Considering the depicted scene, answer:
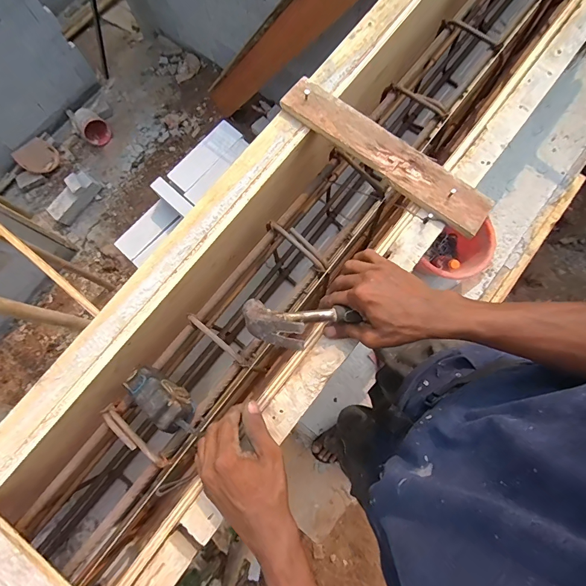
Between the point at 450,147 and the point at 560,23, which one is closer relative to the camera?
the point at 560,23

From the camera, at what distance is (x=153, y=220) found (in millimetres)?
2558

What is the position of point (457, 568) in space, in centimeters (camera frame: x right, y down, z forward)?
(11.0, 18.3, 24.0)

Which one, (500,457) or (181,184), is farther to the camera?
(181,184)

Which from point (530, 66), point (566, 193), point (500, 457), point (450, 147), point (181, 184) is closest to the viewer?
point (500, 457)

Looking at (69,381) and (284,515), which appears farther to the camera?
(69,381)

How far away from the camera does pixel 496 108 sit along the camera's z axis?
1.547ft

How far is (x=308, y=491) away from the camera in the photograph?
1.250 m

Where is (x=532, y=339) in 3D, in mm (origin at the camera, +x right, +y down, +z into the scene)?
(217, 42, 327)

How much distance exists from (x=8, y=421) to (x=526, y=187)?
1643 mm

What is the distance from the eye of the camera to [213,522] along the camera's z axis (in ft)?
1.246

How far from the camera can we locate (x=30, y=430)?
395 millimetres

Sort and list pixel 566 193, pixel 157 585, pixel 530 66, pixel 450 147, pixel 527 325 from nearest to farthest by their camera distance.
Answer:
pixel 527 325
pixel 157 585
pixel 530 66
pixel 450 147
pixel 566 193

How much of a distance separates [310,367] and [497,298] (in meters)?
1.164

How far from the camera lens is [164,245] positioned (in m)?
0.435

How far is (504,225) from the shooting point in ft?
4.488

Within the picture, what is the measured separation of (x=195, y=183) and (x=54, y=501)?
2.318m

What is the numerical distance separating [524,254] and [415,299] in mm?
1201

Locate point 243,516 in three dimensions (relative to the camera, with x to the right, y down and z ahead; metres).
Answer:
(-0.045, 0.204, 0.328)

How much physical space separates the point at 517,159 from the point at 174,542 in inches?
62.99

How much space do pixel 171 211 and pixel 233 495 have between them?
2.441m

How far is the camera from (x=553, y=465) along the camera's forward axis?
0.238 metres

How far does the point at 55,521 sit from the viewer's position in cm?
64.1
